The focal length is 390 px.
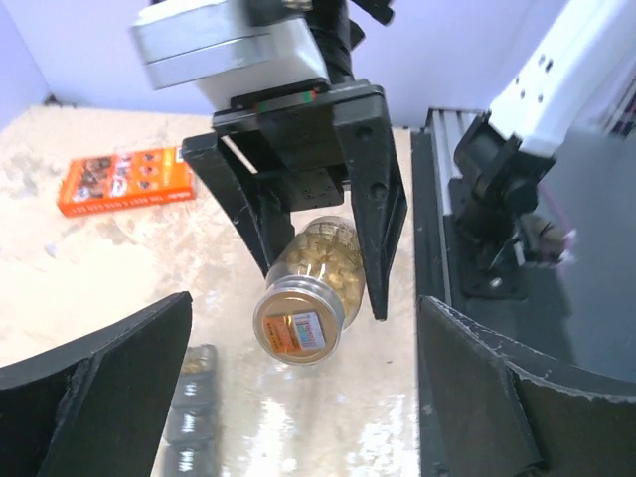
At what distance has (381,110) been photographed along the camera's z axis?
0.538ft

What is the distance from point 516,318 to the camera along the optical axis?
0.406 metres

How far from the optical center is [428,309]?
0.433ft

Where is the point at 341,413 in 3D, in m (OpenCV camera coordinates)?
(0.015, 0.157, 0.351)

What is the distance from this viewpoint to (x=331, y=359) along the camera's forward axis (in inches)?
15.20

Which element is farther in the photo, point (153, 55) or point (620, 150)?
point (620, 150)

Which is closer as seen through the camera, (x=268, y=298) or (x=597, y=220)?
(x=268, y=298)

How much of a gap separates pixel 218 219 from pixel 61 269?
0.194 meters

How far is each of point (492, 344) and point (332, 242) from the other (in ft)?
0.404

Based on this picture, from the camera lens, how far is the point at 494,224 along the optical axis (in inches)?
17.10

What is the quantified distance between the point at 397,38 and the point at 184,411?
0.589m

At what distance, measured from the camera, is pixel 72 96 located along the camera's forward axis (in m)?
0.764

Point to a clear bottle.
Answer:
[310,289]

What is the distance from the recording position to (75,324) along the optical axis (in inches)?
16.22

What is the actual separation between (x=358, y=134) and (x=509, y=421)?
128mm

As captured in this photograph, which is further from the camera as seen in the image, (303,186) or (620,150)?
(620,150)

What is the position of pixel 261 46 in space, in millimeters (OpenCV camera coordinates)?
(-23, -71, 139)

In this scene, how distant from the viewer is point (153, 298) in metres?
0.434
